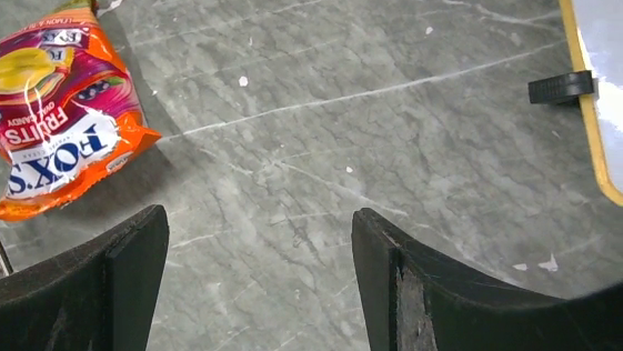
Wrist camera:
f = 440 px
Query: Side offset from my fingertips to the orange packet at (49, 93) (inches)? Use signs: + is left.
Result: 6.1
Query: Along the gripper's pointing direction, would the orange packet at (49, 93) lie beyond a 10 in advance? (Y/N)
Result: N.
